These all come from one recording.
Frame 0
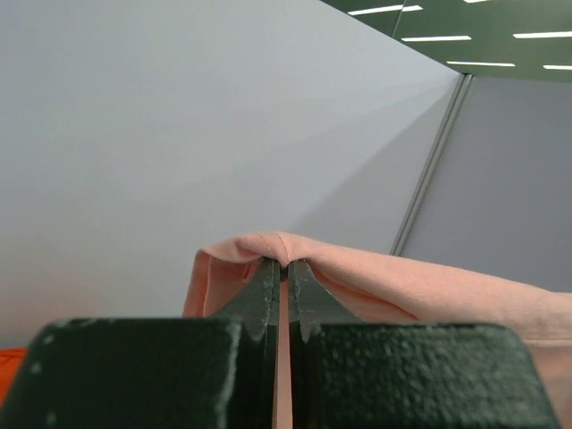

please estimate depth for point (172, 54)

67.2 centimetres

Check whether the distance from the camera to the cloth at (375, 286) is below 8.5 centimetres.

No

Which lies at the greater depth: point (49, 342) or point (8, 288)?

Point (8, 288)

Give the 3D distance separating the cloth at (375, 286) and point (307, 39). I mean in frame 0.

75.9 centimetres

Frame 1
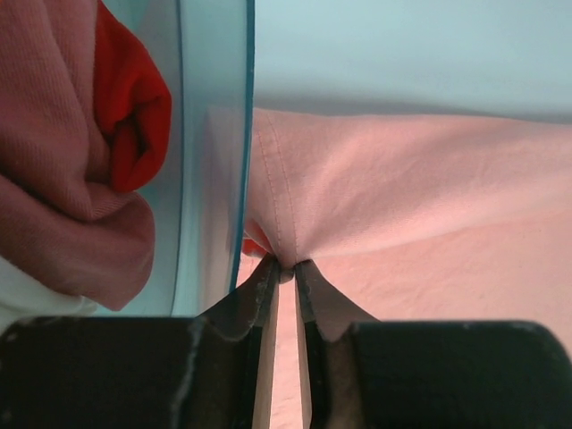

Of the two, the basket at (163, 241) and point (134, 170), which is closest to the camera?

Point (134, 170)

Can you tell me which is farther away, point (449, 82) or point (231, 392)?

Point (449, 82)

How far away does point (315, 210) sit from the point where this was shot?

18.7 centimetres

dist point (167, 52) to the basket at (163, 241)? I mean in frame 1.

8.9 centimetres

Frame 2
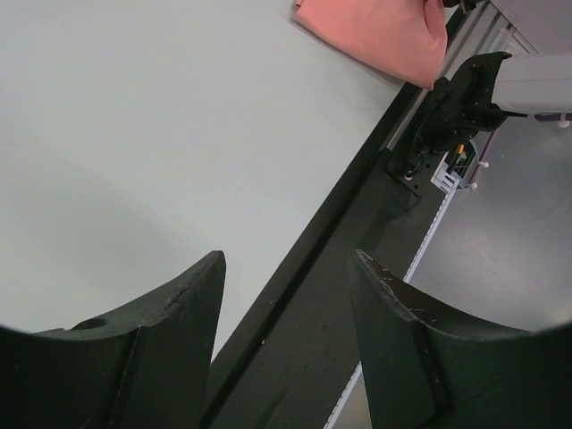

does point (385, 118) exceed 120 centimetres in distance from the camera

No

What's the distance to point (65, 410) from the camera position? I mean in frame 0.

3.0 centimetres

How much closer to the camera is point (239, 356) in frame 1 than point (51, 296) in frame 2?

29.2 centimetres

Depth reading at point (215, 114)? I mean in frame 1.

17.0 centimetres

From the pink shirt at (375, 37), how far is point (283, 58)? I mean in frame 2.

14.2 centimetres

